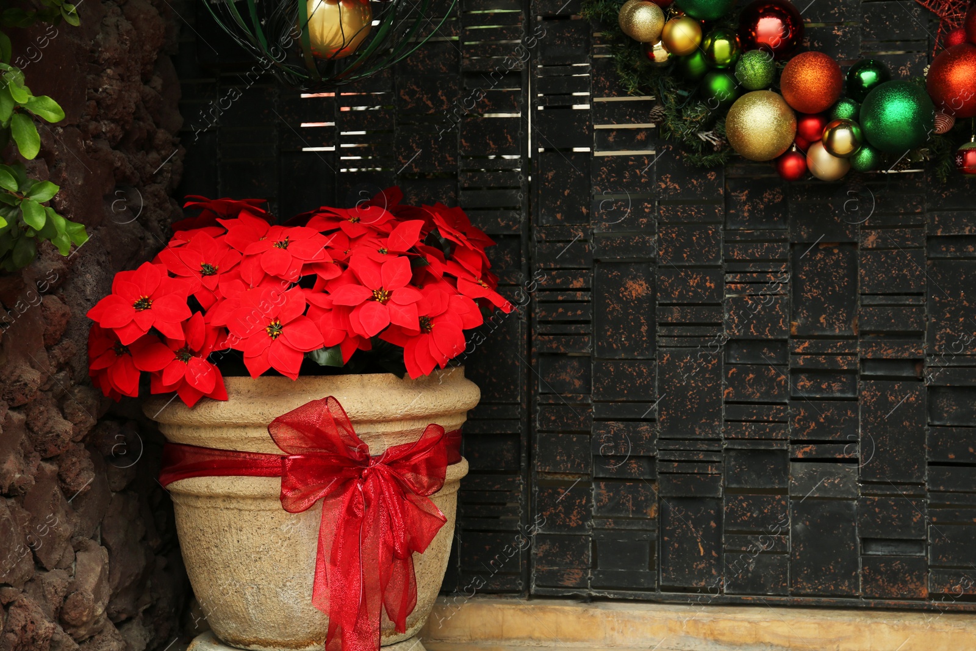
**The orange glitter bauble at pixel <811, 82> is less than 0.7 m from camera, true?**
No.

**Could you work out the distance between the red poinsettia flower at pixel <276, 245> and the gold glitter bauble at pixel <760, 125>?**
Somewhere around 0.70 m.

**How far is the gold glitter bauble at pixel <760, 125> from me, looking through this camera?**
It's about 1.56 m away.

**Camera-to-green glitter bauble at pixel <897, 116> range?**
About 1.50 m from the camera.

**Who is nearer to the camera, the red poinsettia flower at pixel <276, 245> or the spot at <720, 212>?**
The red poinsettia flower at pixel <276, 245> is nearer.

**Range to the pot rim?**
That's 1.36 m.

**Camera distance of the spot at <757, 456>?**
It's about 1.67 m away.

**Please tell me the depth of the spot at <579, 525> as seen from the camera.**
1.70 m.

